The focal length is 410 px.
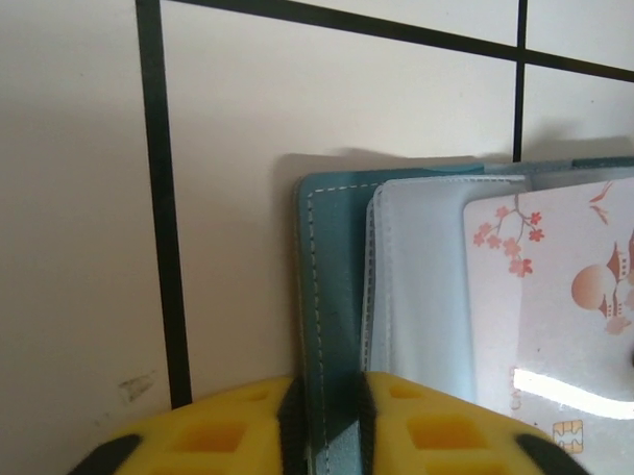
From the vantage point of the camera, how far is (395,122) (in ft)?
0.320

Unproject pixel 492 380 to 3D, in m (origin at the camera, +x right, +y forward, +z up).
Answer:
(0.049, 0.114, -0.040)

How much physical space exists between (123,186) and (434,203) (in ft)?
0.220

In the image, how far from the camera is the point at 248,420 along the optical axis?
70mm

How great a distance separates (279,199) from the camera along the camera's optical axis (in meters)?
0.085

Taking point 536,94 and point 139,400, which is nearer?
point 139,400

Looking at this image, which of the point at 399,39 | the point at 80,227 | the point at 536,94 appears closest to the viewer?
the point at 80,227

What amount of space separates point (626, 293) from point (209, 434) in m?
0.127

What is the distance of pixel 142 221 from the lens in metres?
0.073

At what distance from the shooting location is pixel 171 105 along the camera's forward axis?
0.073 m

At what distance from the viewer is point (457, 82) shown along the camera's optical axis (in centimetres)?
10.6

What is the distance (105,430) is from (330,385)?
0.145 ft

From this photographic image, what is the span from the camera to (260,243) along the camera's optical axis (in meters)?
0.084

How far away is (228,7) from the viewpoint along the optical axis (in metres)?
0.076

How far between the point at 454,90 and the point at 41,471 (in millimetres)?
118

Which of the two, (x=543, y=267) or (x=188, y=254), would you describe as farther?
(x=543, y=267)

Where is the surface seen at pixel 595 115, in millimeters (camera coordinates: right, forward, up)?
(96, 139, 42)

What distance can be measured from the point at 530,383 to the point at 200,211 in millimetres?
107

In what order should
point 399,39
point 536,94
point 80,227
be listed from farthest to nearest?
point 536,94
point 399,39
point 80,227

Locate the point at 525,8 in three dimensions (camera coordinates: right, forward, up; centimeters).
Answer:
(5.9, 11.5, 6.5)

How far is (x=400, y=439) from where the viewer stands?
62 mm

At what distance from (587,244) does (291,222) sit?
0.294 feet
